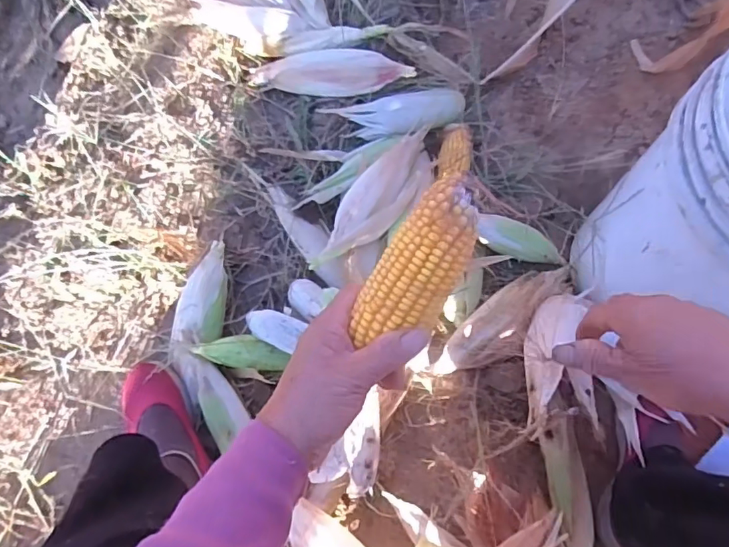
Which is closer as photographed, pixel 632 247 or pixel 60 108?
pixel 632 247

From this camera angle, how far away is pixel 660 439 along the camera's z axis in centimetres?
66.1

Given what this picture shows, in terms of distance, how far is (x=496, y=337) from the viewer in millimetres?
717

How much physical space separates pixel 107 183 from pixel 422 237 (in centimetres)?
73.0

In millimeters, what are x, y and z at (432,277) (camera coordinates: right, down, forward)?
(42, 2, 315)

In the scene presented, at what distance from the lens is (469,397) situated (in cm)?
73.8

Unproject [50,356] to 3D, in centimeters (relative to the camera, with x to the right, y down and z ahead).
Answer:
(-50.2, 13.3, 81.1)

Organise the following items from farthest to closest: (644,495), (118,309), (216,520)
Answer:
(118,309) → (644,495) → (216,520)

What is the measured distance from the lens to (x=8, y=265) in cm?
80.8

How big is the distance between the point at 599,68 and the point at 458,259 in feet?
2.53

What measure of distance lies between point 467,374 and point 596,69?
0.59 metres

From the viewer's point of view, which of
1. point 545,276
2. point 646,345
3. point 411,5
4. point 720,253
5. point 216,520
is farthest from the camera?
point 411,5

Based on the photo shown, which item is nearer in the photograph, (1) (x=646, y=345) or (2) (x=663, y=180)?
(1) (x=646, y=345)

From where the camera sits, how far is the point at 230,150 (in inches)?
32.98

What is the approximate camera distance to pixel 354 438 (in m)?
0.70

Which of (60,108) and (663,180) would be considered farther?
(60,108)

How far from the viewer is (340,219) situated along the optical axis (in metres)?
0.75

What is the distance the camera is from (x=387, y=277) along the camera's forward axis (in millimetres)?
324

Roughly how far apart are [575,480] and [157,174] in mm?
780

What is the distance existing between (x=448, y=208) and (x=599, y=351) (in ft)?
0.49

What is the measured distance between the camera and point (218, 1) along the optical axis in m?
0.86

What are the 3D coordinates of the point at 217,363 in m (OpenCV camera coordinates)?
(-0.215, 0.132, 0.742)

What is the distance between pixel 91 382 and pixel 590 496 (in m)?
0.75
